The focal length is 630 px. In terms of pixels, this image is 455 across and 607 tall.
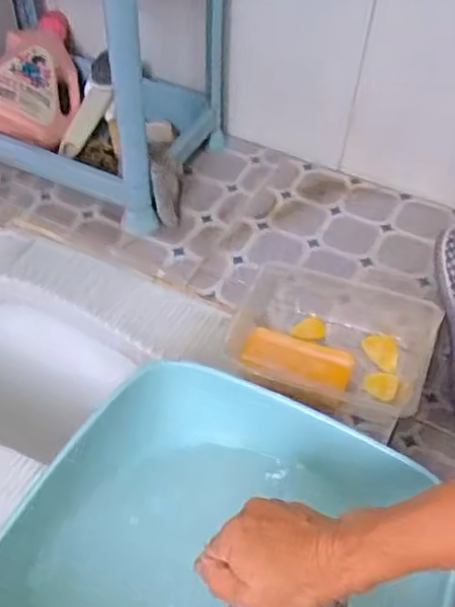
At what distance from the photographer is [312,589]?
0.401 metres

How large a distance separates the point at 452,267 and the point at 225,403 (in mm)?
363

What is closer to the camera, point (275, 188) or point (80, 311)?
point (80, 311)

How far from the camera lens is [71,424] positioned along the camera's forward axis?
79.6cm

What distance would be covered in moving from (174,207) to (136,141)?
104 millimetres

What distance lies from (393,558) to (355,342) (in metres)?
0.388

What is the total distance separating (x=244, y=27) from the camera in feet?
3.078

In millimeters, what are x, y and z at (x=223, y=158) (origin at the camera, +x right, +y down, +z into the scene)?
(-7, -220, 982)

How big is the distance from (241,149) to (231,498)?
0.612 m

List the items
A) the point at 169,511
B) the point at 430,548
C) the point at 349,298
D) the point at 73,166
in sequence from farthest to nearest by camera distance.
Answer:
1. the point at 73,166
2. the point at 349,298
3. the point at 169,511
4. the point at 430,548

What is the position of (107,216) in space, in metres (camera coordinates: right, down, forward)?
(-0.164, -0.119, 0.868)

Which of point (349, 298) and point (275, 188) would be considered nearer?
point (349, 298)

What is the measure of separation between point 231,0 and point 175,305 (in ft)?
1.439

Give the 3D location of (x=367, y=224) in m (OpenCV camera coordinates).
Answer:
(0.194, -0.109, 0.899)

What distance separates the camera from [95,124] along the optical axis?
0.967 m

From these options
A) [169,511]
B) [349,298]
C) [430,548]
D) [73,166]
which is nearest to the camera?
[430,548]

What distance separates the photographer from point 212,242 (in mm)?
869

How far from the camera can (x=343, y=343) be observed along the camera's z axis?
752 millimetres

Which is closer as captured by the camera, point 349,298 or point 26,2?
point 349,298

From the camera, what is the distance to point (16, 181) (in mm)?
959

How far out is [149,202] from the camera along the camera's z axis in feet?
2.813

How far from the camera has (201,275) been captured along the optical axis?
80.4 centimetres

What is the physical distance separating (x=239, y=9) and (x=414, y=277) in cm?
44.6
